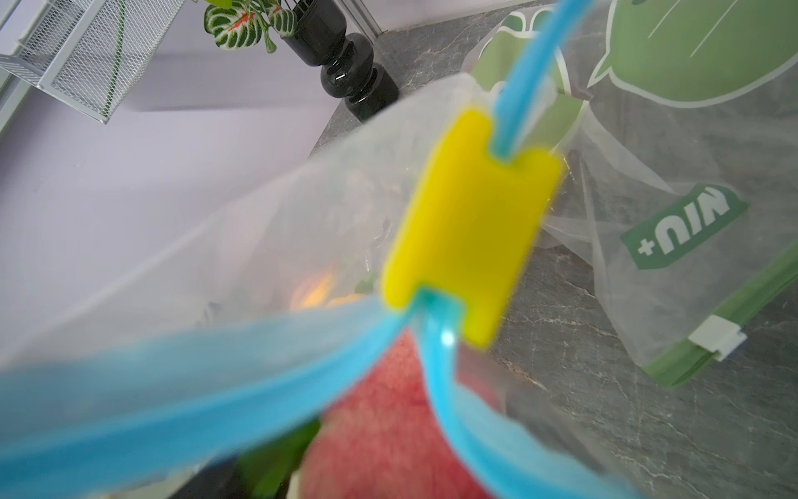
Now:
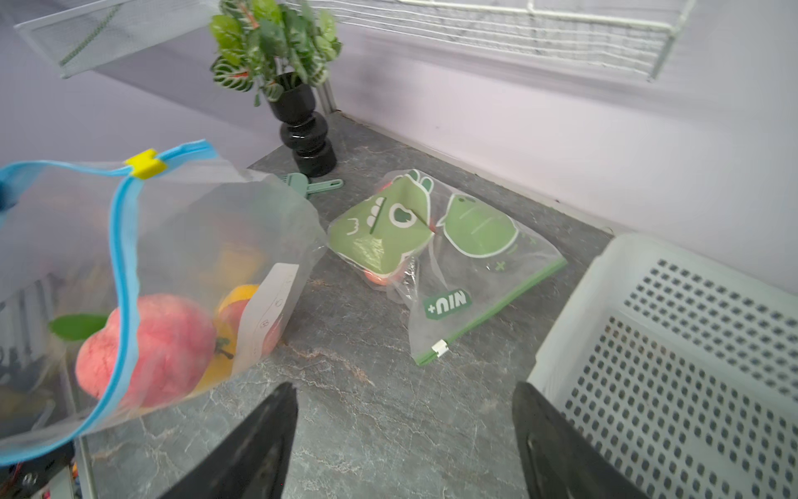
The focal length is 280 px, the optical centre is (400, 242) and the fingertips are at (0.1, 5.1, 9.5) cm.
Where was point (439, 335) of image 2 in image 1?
[694, 304]
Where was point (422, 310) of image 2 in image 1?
[622, 254]
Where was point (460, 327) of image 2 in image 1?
[751, 275]
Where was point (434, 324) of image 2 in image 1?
[662, 279]
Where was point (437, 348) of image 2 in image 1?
[711, 340]
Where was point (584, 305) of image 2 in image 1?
out of view
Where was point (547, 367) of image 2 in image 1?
out of view
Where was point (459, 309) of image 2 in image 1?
[719, 228]
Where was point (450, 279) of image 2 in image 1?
[671, 171]
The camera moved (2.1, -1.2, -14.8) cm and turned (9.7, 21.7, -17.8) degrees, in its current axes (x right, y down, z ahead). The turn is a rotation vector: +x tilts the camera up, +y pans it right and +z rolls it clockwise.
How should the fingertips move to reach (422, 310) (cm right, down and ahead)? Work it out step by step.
Same point in image 1: (622, 254)
Lens distortion: small
Corrected for the turn = (622, 254) rotated by (-9.7, -21.7, 17.8) degrees = (472, 339)
Disparity in x = 472 − 422 = 50 px
Pixels from centre = 472 − 400 = 72 px
Depth = (focal length × move right − pixels from centre × move ahead) ÷ disparity = (280 × 2.1 − 72 × (-14.8)) ÷ 50 = (588 − (-1065.6)) ÷ 50 = 1653.6 ÷ 50 = 33.1 cm
Right of the camera ≈ 2.6 cm
Down from the camera ≈ 7.4 cm
From the fingertips = (right, down, depth) − fingertips = (2.6, 7.4, 33.1) − (0.1, 5.1, 9.5) = (2.5, 2.3, 23.6) cm
If I closed now, would that point be between the fingertips? no
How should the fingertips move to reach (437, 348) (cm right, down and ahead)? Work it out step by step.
Same point in image 1: (711, 340)
Lens distortion: small
Corrected for the turn = (711, 340) rotated by (-9.7, -21.7, 17.8) degrees = (515, 426)
Disparity in x = 515 − 437 = 78 px
Pixels from centre = 515 − 400 = 115 px
Depth = (focal length × move right − pixels from centre × move ahead) ÷ disparity = (280 × 2.1 − 115 × (-14.8)) ÷ 78 = (588 − (-1702)) ÷ 78 = 2290 ÷ 78 = 29.4 cm
Right of the camera ≈ 3.8 cm
Down from the camera ≈ 10.3 cm
From the fingertips = (right, down, depth) − fingertips = (3.8, 10.3, 29.4) − (0.1, 5.1, 9.5) = (3.7, 5.2, 19.9) cm
If I closed now, would that point be between the fingertips? no
